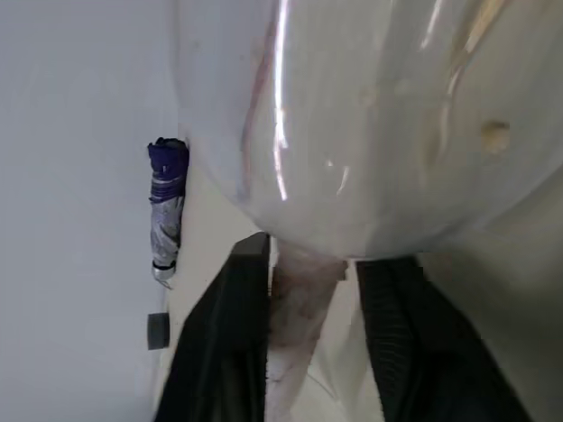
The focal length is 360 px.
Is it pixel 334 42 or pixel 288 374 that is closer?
pixel 334 42

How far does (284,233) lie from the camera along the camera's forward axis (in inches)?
3.16

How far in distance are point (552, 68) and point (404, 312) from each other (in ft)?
0.175

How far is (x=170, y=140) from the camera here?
48.8 cm

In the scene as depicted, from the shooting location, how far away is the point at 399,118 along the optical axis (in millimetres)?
69

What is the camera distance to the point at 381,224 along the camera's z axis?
0.232ft

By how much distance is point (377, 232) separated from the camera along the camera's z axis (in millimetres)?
72

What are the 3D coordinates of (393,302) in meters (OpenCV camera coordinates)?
(0.021, 0.017, 0.066)

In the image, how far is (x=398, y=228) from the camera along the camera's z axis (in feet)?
0.232

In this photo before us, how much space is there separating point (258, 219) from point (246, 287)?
0.019 meters

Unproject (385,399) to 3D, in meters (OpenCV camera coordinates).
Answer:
(0.021, 0.038, 0.072)

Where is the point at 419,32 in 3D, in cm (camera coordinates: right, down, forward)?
(2.6, -3.4, 6.7)

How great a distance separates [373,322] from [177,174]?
0.451m

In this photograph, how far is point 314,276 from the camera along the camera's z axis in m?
0.083

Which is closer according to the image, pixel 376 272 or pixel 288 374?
pixel 376 272

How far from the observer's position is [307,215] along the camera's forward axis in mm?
75

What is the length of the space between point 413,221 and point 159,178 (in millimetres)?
463

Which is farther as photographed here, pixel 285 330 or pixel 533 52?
pixel 285 330

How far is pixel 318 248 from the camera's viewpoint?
0.260 feet
